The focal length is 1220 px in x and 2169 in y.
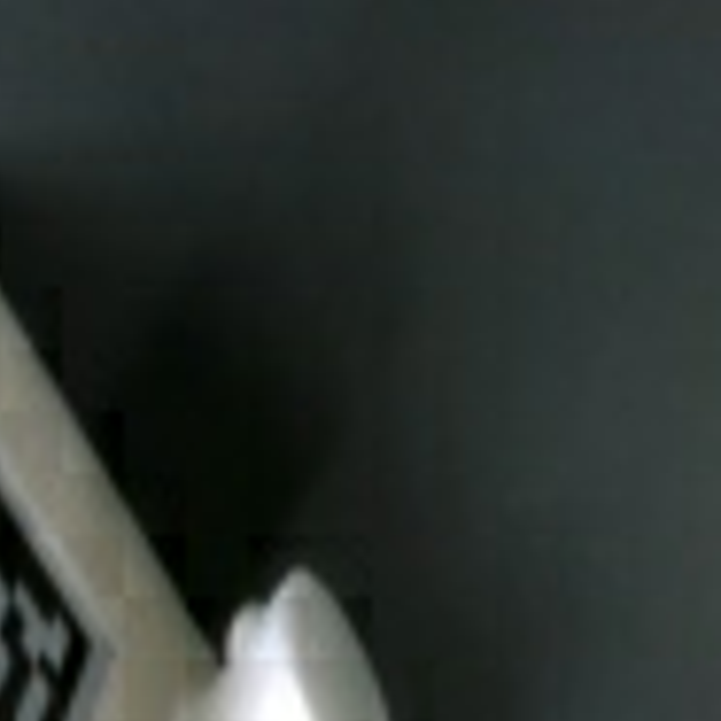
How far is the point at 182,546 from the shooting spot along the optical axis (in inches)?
6.89

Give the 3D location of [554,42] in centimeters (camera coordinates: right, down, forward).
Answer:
(2.5, -2.3, 15.7)

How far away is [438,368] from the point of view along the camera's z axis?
0.547 ft

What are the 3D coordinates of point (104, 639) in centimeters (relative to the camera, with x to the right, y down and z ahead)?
(-3.2, 2.0, 15.8)

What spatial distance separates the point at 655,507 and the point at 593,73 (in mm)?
36

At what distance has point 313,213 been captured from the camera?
0.16 metres

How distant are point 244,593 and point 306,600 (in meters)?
0.03

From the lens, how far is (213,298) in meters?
0.17

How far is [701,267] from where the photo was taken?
0.16 m

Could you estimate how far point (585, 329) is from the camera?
6.45 inches

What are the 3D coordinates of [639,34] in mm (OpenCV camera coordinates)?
(36, -24, 155)

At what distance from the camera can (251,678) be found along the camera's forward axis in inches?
5.54

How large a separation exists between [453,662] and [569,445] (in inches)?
0.98

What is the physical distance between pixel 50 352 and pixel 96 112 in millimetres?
21

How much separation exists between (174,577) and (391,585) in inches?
1.22

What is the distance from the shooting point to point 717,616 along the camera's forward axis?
0.560 ft

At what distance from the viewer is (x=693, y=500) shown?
6.59 inches

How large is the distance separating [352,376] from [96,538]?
36 millimetres
